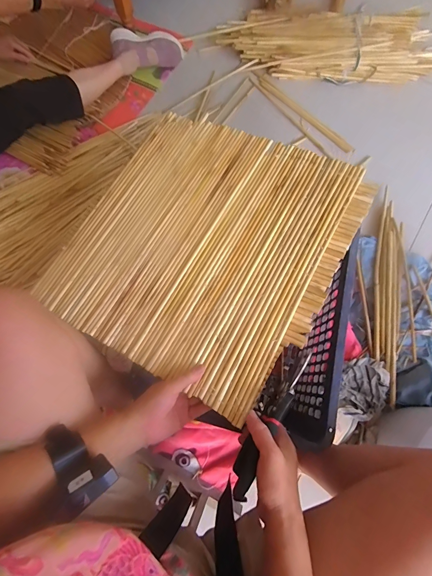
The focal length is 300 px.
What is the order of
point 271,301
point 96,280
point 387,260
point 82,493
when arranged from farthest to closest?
point 387,260 > point 96,280 > point 271,301 > point 82,493

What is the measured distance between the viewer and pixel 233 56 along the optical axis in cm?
108.0

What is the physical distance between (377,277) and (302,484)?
55.6cm

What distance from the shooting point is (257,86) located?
1.06m

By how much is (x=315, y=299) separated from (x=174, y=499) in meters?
0.36

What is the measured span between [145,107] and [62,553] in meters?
1.16

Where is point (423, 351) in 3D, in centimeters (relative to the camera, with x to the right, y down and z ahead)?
(53.6, 16.3, 77.5)

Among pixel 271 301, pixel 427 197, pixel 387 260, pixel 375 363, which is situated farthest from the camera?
pixel 427 197

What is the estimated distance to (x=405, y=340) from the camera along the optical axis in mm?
766

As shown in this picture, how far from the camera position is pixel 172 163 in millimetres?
607

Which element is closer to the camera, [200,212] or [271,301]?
[271,301]

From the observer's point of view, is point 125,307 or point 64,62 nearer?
point 125,307

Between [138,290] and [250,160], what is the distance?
0.33 meters

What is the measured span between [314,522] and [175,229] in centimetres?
47.7

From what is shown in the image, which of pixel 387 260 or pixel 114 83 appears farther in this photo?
pixel 114 83

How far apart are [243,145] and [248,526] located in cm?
64.1

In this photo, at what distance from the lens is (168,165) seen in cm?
60.5

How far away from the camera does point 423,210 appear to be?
3.036ft

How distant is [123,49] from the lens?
39.43 inches

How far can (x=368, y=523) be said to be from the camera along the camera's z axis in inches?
12.87

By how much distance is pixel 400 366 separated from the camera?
740 millimetres

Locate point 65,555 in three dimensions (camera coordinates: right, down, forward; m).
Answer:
(-0.124, 0.220, 0.246)

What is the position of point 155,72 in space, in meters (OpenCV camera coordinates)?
(-0.216, -0.773, 1.073)
